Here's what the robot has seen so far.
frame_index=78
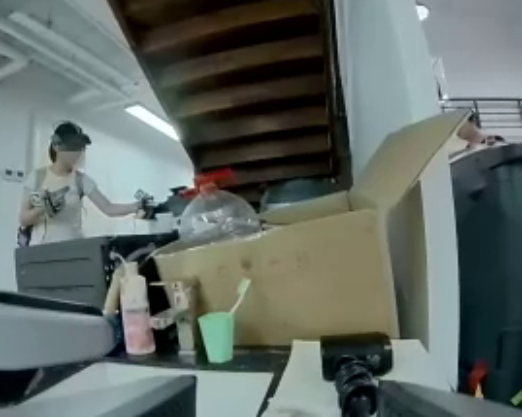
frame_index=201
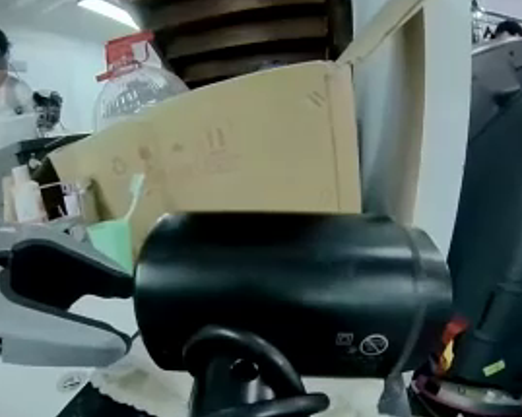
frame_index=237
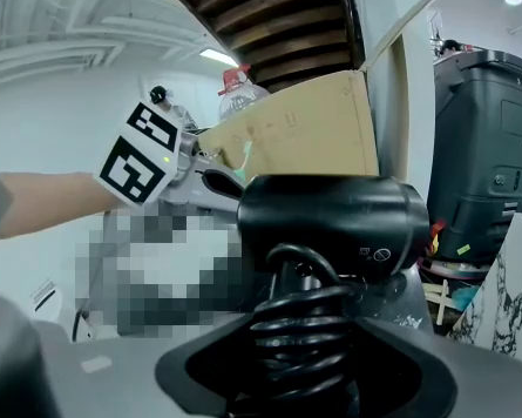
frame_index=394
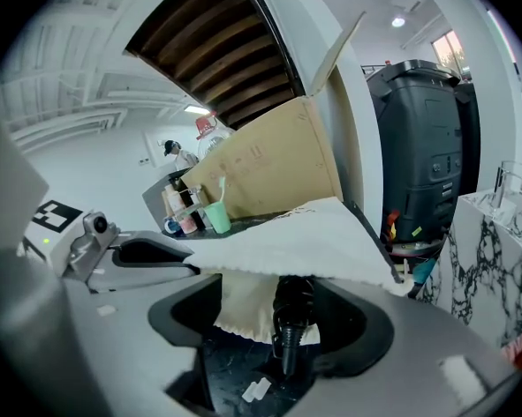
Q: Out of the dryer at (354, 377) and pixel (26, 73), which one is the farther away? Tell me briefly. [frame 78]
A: That's pixel (26, 73).
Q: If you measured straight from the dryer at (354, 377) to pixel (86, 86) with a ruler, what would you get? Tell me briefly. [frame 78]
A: Close to 3.33 m.
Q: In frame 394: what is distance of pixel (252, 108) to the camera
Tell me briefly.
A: That's 1.82 m.
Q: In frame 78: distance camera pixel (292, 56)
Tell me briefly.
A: I'd estimate 1.82 m.
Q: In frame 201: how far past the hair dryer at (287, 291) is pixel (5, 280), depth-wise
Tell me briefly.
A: About 0.03 m.
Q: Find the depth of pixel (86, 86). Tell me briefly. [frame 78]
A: 2.65 m.
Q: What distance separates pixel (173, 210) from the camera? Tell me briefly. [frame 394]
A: 0.51 m from the camera.
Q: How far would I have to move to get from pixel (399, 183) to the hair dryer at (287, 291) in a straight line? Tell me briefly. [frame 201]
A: I'd say 0.73 m.
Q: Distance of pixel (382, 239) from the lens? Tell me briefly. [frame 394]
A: 0.60 m or so.
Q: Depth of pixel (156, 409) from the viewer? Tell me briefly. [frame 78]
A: I'd say 0.07 m.
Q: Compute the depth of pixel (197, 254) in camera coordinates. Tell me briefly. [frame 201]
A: Looks like 0.11 m.
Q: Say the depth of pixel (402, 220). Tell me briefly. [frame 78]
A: 0.96 m, roughly.
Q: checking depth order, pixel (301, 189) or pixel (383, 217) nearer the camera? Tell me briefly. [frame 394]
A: It's pixel (301, 189).
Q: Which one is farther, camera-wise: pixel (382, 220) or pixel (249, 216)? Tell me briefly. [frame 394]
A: Pixel (382, 220) is the farther one.
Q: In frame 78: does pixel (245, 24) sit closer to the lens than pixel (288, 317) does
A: no
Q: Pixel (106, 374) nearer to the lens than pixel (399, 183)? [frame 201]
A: yes
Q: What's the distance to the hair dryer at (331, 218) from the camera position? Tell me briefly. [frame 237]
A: Estimated at 0.10 m.
